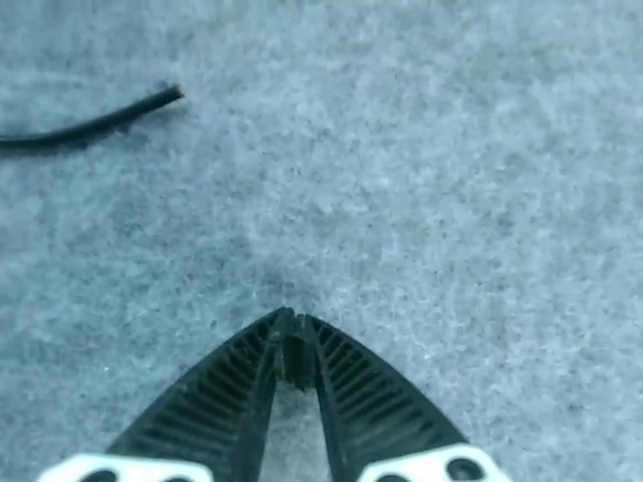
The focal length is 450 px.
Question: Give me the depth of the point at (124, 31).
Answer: ~13.8 cm

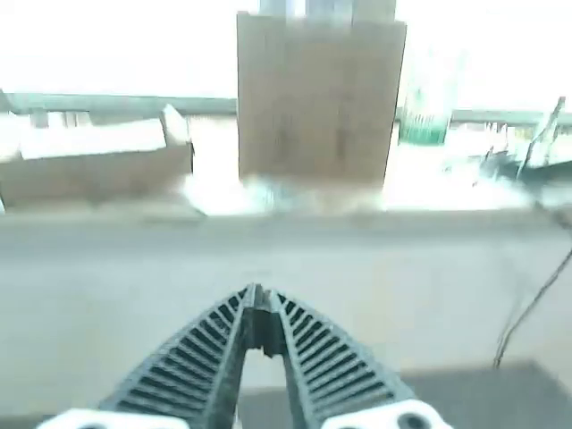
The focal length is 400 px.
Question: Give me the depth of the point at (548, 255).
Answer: ~58.5 cm

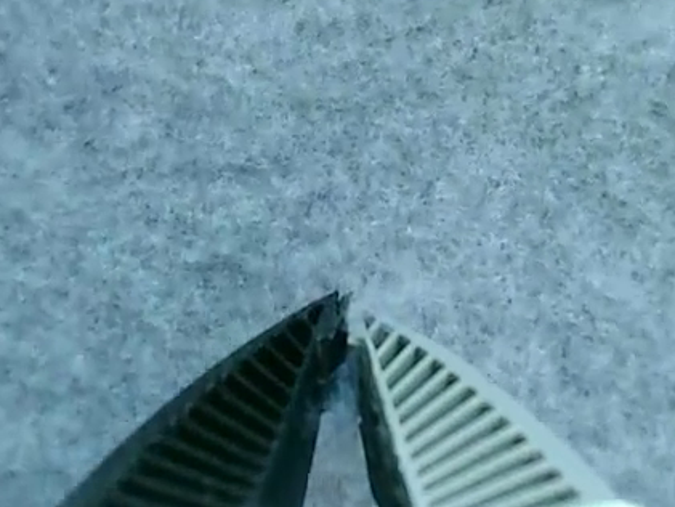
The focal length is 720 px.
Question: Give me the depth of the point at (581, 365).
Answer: ~12.9 cm

